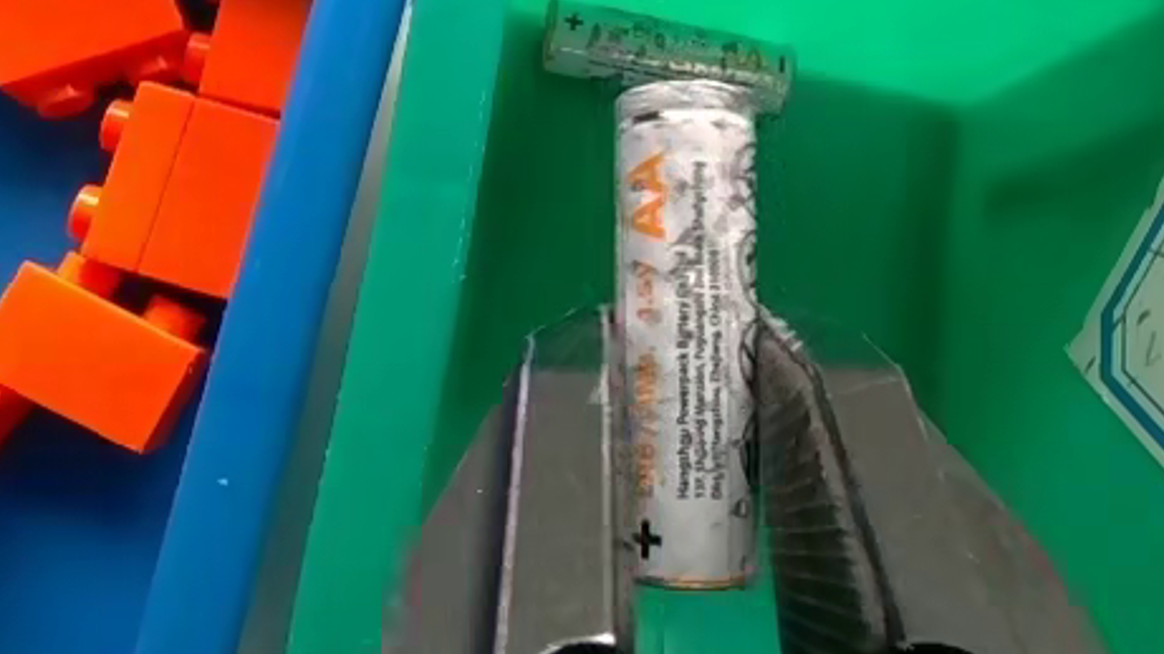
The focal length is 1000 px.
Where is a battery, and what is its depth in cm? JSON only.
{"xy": [688, 135], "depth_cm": 10.4}
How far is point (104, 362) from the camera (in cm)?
15.5
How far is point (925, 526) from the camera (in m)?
0.06
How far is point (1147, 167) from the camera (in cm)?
13.6
